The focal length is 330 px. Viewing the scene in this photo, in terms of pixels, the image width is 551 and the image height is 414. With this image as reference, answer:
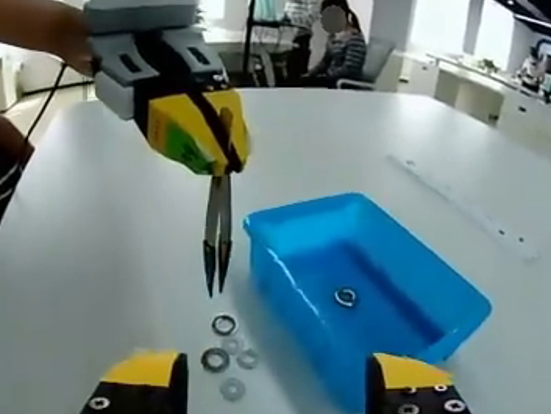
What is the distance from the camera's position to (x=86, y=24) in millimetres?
162

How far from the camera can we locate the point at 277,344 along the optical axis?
0.218 meters

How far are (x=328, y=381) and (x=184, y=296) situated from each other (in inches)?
5.02

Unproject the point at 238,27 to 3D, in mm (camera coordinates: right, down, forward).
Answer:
(-491, -2324, 3802)

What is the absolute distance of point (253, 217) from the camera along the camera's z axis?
10.12 inches

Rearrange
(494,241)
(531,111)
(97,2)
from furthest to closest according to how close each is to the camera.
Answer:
(531,111) > (494,241) > (97,2)

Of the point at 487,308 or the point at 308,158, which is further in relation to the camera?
the point at 308,158

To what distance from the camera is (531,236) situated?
1.190 ft

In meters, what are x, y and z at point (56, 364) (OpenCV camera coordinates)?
(-0.152, 0.109, 0.172)

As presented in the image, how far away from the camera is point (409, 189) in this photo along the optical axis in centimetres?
43.7

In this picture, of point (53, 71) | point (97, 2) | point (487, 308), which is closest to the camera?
point (97, 2)

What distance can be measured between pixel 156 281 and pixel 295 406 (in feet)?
0.488

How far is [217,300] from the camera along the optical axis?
0.246m

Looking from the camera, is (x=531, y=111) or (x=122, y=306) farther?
(x=531, y=111)

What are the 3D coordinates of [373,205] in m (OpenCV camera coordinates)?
(0.089, -0.001, 0.289)

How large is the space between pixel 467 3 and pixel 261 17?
499.5cm

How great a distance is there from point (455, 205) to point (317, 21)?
258.0 centimetres

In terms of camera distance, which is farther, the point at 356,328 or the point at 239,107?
the point at 356,328

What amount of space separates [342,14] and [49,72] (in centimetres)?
365.9

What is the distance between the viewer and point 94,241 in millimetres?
285

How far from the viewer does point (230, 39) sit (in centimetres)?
220.0

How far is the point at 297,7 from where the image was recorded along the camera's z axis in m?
2.191

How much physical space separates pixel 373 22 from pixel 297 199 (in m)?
4.195
